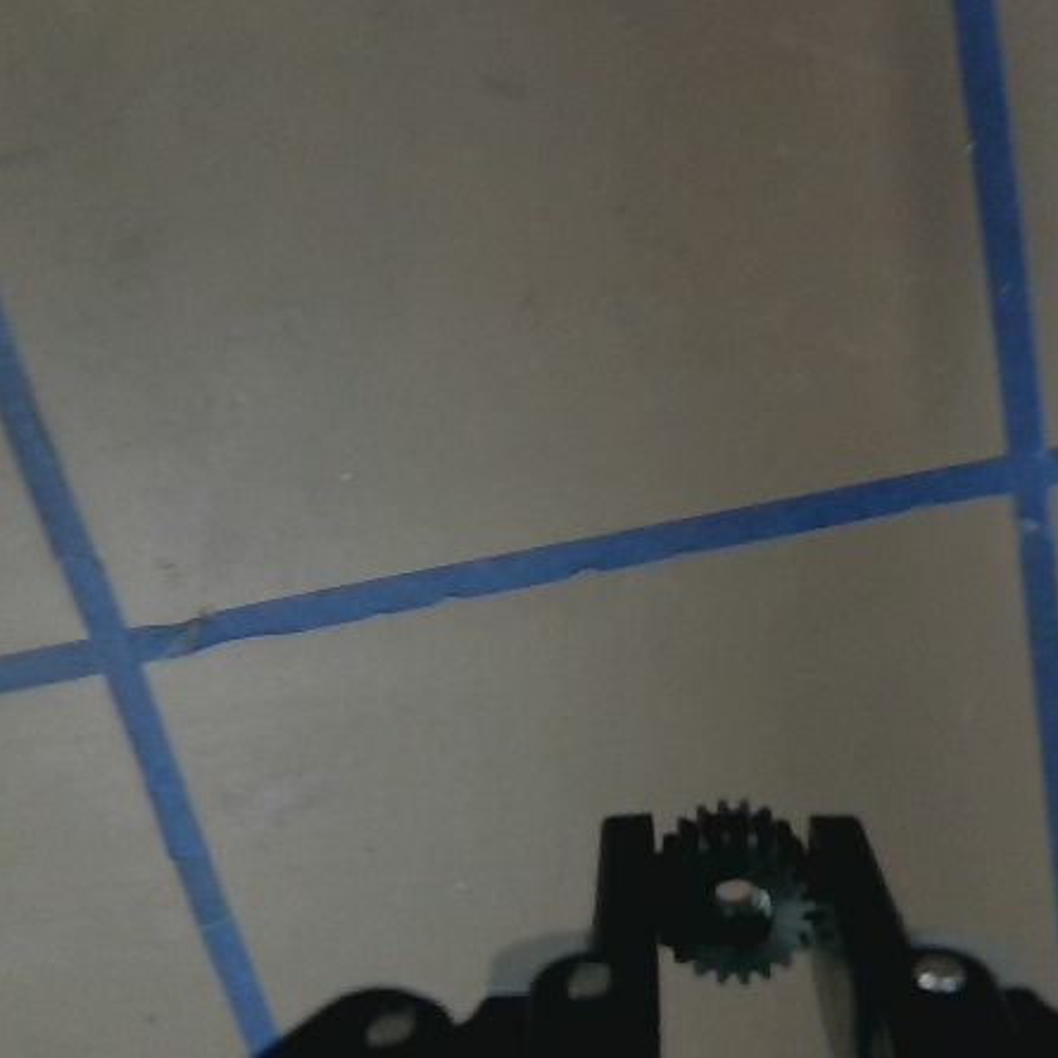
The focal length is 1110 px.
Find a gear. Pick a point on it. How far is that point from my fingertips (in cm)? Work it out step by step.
Where the fingertips would meet: pixel (730, 885), depth ~ 16.0 cm
Gear: pixel (735, 916), depth ~ 13.5 cm
Ahead = object depth - fingertip depth = 13.5 - 16.0 = -2.5 cm
Right of the fingertips ~ -0.1 cm
Down from the fingertips ~ -0.5 cm
Straight-line distance = sqrt(ahead**2 + right**2 + down**2) = sqrt((-2.5)**2 + (-0.1)**2 + (-0.5)**2) = 2.6 cm
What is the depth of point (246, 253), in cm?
25.6
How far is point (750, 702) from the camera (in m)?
0.296
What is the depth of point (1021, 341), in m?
0.272
